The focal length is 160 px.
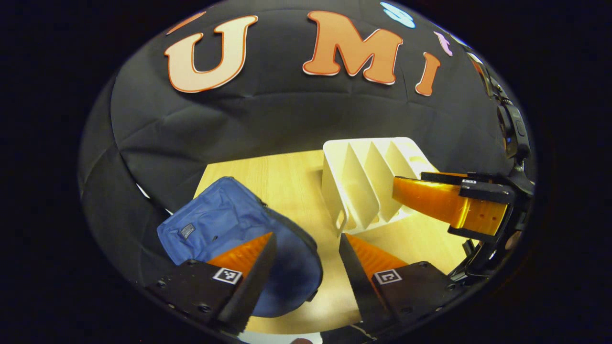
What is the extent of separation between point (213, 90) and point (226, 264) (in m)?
0.507

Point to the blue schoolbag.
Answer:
(224, 224)

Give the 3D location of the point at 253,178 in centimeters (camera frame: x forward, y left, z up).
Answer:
(56.5, 20.6, -1.0)

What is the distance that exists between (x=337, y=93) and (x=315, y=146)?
28.6 centimetres

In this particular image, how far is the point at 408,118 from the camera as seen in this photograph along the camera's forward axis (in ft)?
1.967

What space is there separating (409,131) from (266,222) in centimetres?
86.7

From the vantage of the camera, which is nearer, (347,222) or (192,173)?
(347,222)

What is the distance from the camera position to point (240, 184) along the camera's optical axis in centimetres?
39.2

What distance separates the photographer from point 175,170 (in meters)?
0.521

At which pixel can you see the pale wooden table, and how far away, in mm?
(287, 181), 556 mm

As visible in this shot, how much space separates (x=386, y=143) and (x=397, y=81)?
0.312 m

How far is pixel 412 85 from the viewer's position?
42.7 cm

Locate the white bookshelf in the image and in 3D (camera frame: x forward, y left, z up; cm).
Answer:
(363, 186), at (38.5, -15.2, -3.1)

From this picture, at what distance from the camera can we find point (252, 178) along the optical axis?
56.3 centimetres

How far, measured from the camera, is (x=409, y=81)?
0.410 meters

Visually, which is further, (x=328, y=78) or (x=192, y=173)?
(x=192, y=173)

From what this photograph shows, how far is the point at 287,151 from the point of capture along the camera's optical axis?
2.162ft

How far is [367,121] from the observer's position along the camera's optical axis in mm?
583

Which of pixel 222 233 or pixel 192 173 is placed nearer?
pixel 222 233

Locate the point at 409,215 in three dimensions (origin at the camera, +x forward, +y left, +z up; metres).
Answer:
(0.416, -0.351, -0.152)
